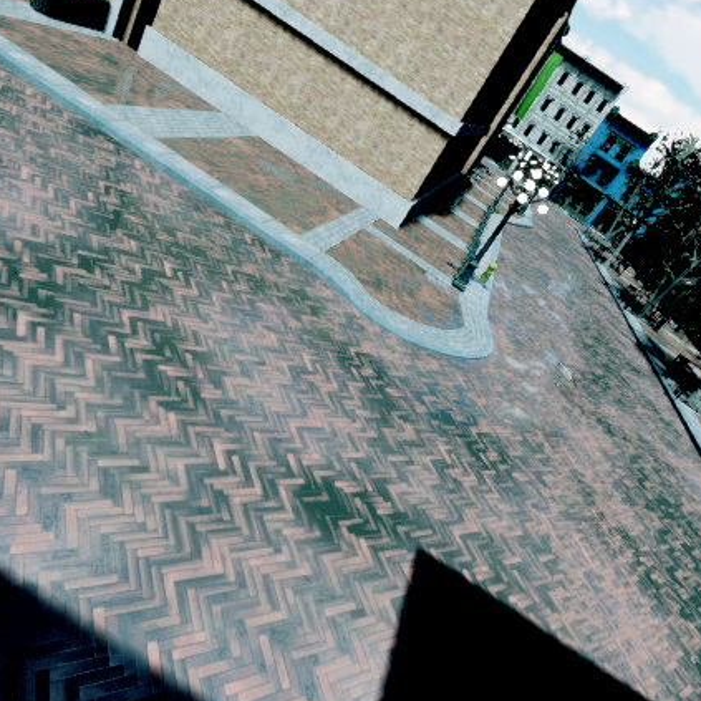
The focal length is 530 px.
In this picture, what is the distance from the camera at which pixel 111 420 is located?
5627 mm

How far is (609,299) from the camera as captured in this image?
26.7m

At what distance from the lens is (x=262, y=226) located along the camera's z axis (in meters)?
10.8

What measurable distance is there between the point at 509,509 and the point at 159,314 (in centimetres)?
561

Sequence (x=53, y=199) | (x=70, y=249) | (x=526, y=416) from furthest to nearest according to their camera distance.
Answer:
(x=526, y=416), (x=53, y=199), (x=70, y=249)

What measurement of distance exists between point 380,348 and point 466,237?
11815mm

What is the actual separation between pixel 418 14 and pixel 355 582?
13964 millimetres

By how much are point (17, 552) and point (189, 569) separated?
1.25 m

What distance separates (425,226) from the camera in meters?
17.9

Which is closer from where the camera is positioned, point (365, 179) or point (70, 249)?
point (70, 249)

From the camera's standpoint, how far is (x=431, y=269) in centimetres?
1438

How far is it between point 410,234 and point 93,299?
1090cm

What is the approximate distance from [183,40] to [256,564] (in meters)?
15.9

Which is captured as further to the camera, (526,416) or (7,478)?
(526,416)

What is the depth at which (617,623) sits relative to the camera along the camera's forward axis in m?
6.89

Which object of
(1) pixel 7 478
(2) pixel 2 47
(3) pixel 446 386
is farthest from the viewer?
(2) pixel 2 47

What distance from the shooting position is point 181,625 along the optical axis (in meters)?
4.43

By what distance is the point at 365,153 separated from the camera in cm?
1533

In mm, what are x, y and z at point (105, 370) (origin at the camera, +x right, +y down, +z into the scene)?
(-2605, 194, 6095)

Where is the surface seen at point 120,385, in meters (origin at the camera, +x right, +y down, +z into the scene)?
(-2.42, 0.35, 6.03)

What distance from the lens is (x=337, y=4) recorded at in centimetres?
1405

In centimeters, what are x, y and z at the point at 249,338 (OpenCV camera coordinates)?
(-140, -19, 785)

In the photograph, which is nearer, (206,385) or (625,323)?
(206,385)
